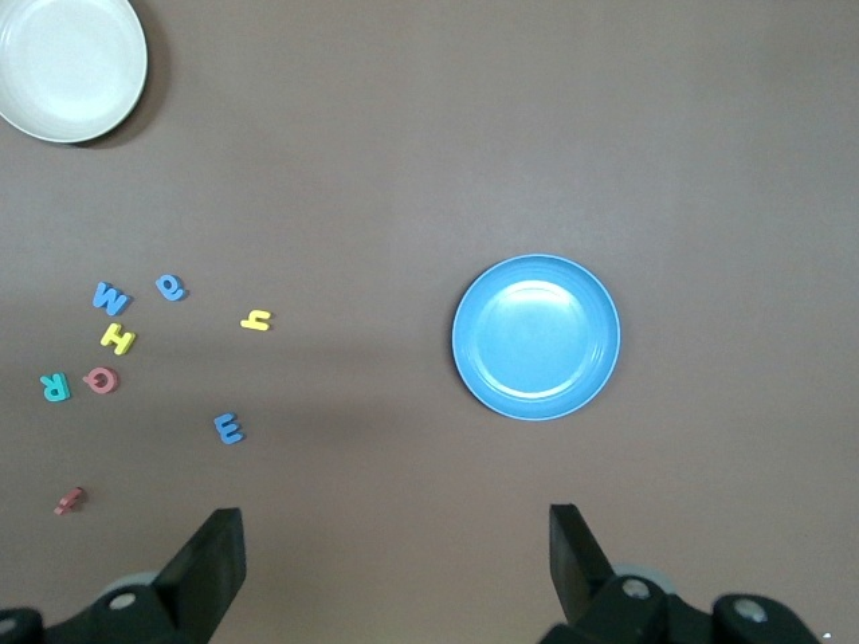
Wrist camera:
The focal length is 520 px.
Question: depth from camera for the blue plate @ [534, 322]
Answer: 62.5 centimeters or so.

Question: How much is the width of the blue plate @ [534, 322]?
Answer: About 19.6 centimeters.

